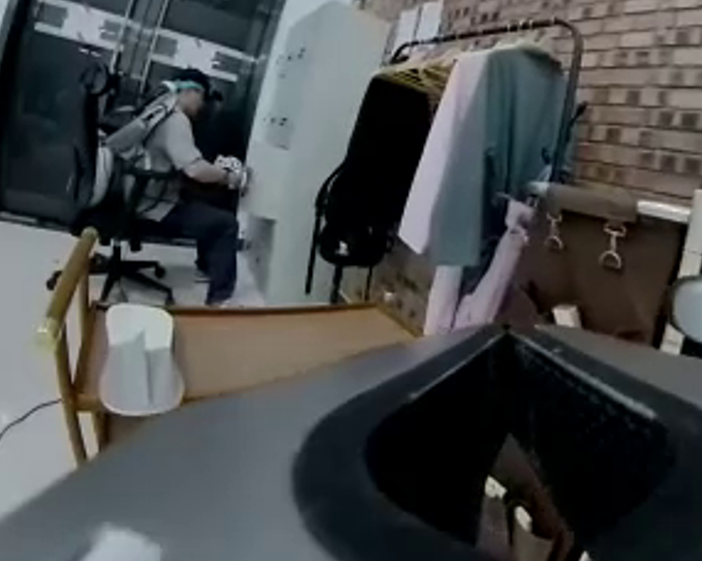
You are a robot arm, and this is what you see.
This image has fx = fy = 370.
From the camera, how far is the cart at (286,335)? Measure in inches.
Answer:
32.6
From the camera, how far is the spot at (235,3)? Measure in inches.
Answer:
99.0
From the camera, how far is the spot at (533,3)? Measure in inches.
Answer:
39.4
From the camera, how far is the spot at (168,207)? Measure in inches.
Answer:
76.7
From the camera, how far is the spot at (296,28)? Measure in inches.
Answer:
92.6
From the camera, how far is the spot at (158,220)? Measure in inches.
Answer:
76.8
